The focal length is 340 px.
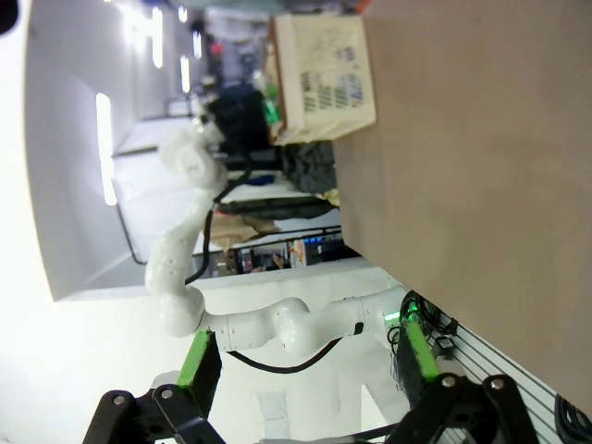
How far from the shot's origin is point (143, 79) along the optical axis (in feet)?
8.338

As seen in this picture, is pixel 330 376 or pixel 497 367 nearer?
pixel 497 367

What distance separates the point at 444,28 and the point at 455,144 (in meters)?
0.166

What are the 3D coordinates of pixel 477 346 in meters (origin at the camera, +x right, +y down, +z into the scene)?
(0.355, 0.231, 0.580)

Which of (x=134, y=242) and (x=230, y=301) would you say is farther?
(x=134, y=242)

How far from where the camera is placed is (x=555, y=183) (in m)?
0.252

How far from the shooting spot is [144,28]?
2.506 meters

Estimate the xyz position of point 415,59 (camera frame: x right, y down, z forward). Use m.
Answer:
(0.187, -0.274, 0.472)

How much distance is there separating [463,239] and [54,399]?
2.414 m

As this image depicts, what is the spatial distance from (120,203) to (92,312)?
2.850ft

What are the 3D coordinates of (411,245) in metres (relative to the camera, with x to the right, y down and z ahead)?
(0.208, 0.029, 0.605)

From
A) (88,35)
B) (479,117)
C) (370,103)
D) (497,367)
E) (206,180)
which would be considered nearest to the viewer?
(479,117)

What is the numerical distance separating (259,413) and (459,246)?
154.4 centimetres

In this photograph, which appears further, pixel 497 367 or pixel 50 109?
pixel 50 109

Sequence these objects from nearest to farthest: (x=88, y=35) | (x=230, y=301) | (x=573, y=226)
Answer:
(x=573, y=226) → (x=230, y=301) → (x=88, y=35)

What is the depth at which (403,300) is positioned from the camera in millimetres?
838

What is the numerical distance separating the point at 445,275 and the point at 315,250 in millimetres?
2141

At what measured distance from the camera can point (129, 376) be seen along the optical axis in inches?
61.16

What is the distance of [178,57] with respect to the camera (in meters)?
2.578

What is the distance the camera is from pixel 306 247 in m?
2.592

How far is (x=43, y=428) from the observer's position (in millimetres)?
1621

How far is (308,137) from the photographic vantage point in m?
0.836

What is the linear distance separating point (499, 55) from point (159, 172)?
2.174 meters
